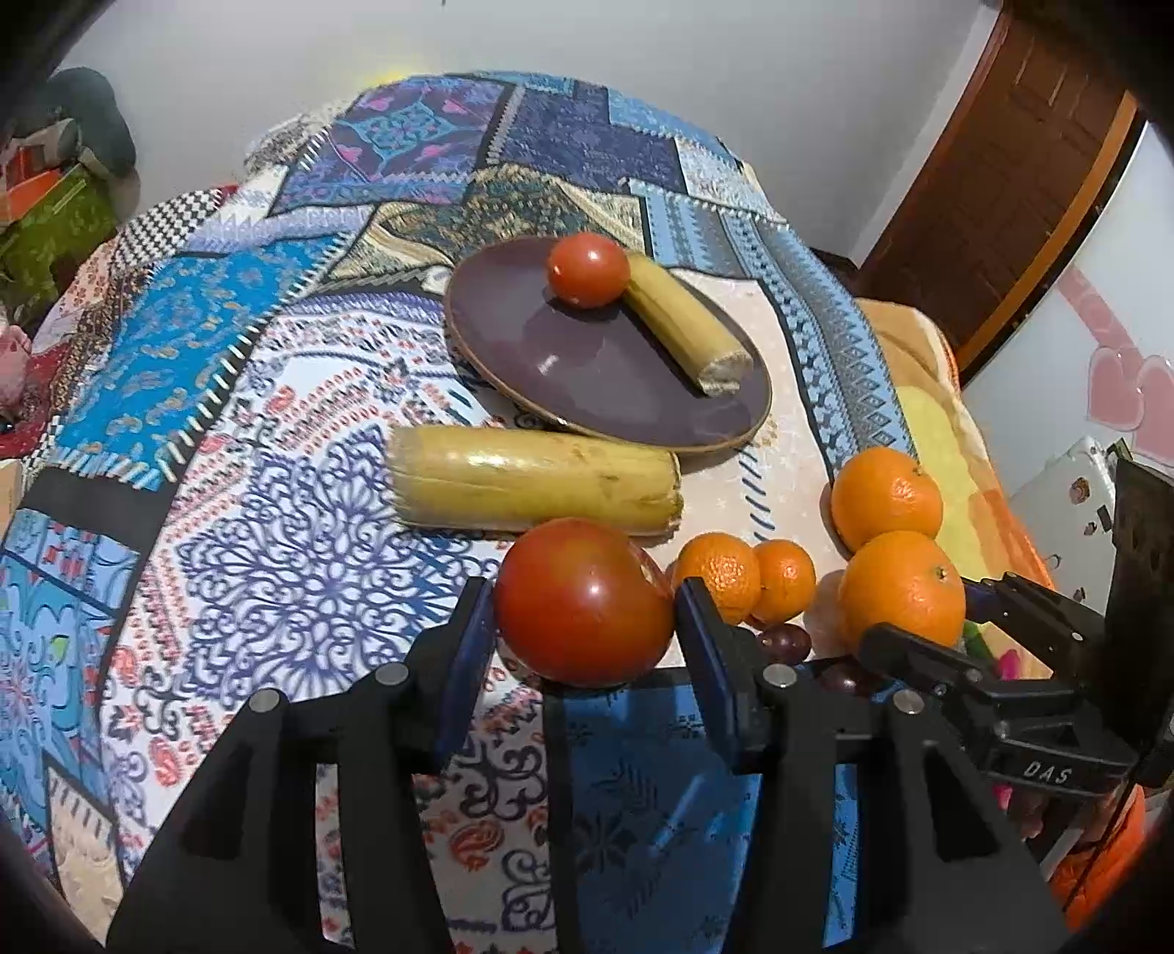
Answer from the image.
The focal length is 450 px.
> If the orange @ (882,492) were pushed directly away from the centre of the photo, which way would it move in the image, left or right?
Right.
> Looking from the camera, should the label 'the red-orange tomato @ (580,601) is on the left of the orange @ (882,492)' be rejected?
No.
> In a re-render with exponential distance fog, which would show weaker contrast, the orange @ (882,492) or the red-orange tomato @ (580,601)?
The orange.
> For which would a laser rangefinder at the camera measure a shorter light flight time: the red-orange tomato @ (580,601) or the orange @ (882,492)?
The red-orange tomato.
